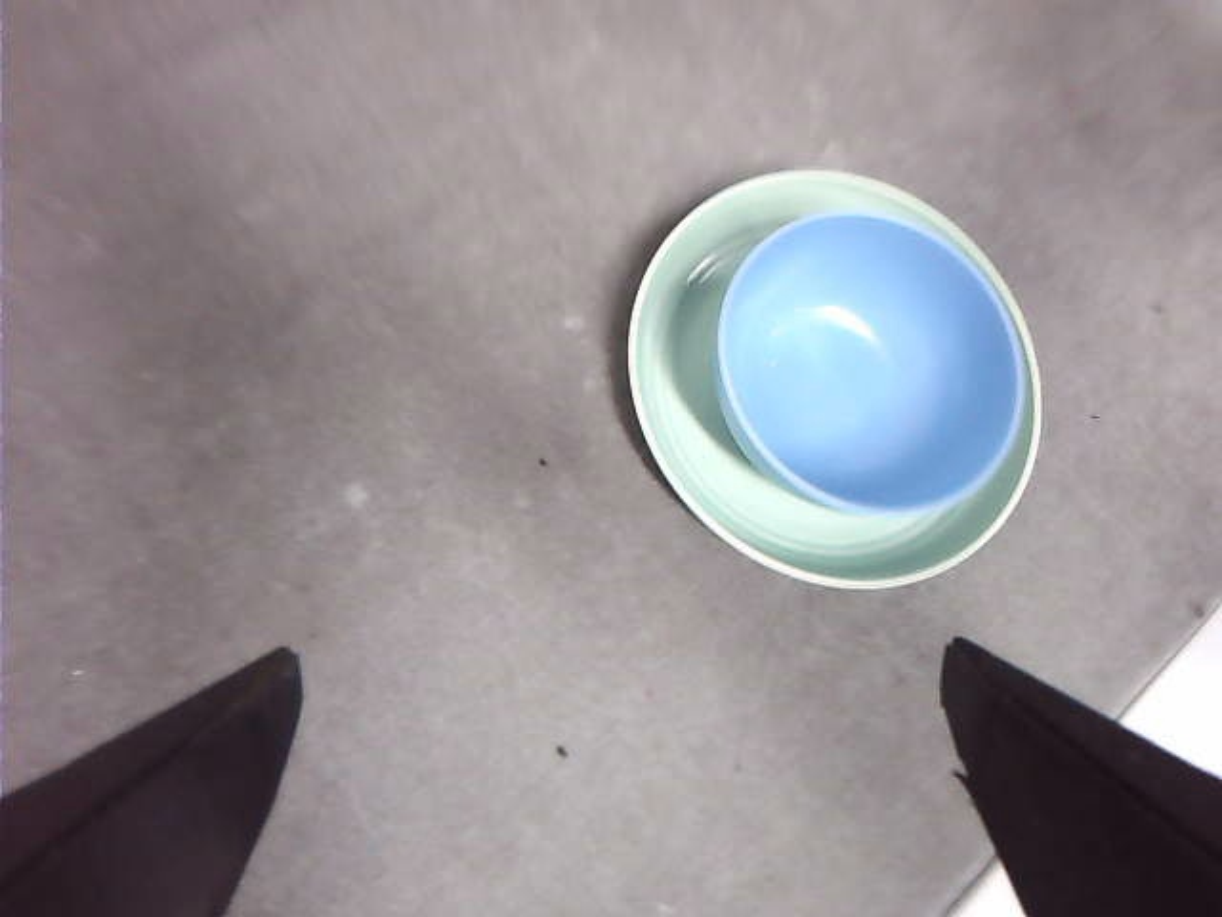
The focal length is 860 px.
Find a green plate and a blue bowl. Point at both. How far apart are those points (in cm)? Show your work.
Green plate: pixel (678, 365), depth ≈ 40.5 cm
Blue bowl: pixel (871, 362), depth ≈ 42.7 cm
Offset in the image plane ≈ 9.6 cm
Depth offset = 42.7 − 40.5 = 2.2 cm
Distance = √(offset in the image plane² + depth offset²) = √(9.6² + 2.2²) = 9.8 cm
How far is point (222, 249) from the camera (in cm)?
38.7
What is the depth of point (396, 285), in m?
0.398
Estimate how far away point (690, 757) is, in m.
0.367
